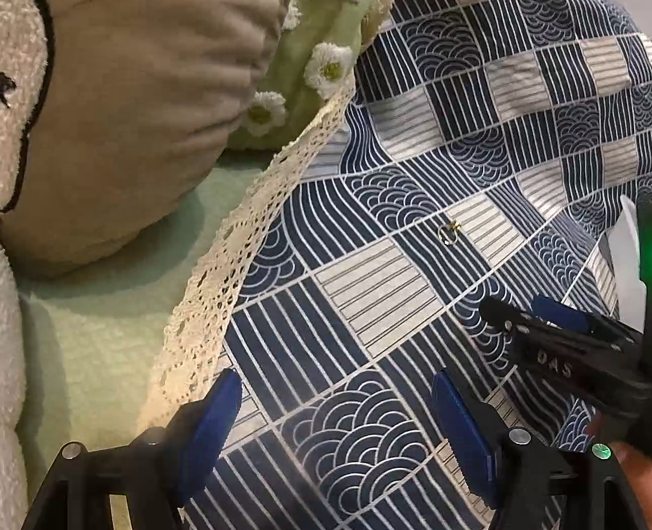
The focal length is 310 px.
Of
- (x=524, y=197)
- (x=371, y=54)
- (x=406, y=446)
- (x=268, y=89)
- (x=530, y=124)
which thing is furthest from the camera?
(x=524, y=197)

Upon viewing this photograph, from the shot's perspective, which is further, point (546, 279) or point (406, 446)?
point (546, 279)

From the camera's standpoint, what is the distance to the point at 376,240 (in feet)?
0.811

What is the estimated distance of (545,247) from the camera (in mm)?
289

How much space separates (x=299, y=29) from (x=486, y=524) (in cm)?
36.9

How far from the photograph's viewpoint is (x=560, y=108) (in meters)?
0.262

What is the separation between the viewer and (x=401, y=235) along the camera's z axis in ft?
0.836

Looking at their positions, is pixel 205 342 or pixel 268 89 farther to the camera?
pixel 268 89

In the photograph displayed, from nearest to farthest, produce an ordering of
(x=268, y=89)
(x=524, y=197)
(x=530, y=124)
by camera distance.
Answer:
(x=268, y=89), (x=530, y=124), (x=524, y=197)

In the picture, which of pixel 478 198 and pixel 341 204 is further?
pixel 478 198

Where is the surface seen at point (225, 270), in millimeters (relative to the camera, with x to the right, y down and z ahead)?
(-63, 3, 188)

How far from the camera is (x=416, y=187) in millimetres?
295

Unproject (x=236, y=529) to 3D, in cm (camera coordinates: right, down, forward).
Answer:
(-5.1, 14.3, 12.1)

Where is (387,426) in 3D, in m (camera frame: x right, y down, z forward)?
(0.037, 0.097, 0.170)

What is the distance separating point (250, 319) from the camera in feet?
0.636

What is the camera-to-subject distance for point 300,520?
0.131 meters

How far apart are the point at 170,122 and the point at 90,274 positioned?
0.156 m

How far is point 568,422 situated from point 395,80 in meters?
0.361

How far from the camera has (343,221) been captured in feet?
0.828

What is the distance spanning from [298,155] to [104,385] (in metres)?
0.208

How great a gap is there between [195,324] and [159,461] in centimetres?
11.7

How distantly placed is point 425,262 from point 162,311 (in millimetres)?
199

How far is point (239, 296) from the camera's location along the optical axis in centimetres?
19.8
